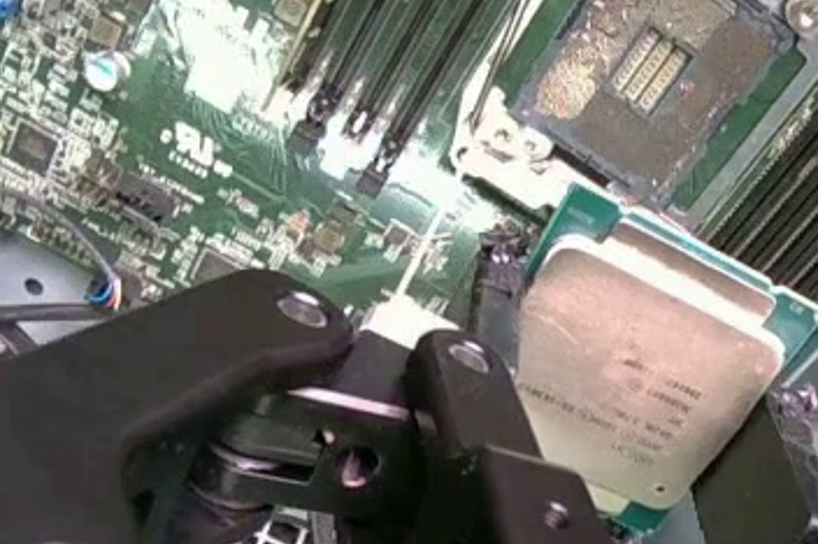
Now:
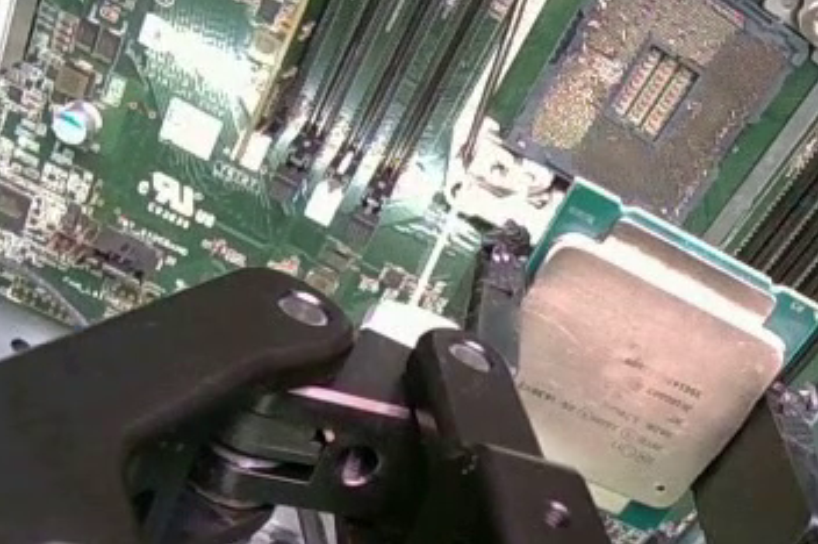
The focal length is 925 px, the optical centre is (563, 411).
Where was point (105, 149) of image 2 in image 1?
[132, 98]
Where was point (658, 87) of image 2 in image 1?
[655, 66]
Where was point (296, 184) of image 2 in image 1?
[313, 139]
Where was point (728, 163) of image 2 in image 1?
[716, 141]
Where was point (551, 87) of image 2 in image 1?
[556, 60]
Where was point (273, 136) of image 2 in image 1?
[294, 92]
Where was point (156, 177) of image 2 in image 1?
[179, 127]
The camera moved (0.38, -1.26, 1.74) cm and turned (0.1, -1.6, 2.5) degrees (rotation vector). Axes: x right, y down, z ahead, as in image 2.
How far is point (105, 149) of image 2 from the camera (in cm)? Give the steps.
In image 1: (132, 98)
Lens distortion: small
With the camera's turn undone = (132, 98) rotated by (-0.1, 1.6, -2.5) degrees = (150, 122)
Disparity in x = 150 − 105 = 45 px
Pixels from centre = 150 − 563 = -413 px
Depth = (focal length × move right − pixels from centre × move ahead) / disparity = (925 × 0.38 − (-413) × 1.74) / 45 = (351.5 − (-718.62)) / 45 = 1070.12 / 45 = 23.8 cm
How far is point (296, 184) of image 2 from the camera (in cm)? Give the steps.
In image 1: (313, 139)
Lens distortion: small
With the camera's turn undone = (313, 139) rotated by (-0.1, 1.6, -2.5) degrees = (329, 153)
Disparity in x = 329 − 296 = 33 px
Pixels from centre = 329 − 563 = -234 px
Depth = (focal length × move right − pixels from centre × move ahead) / disparity = (925 × 0.38 − (-234) × 1.74) / 33 = (351.5 − (-407.16)) / 33 = 758.66 / 33 = 23.0 cm
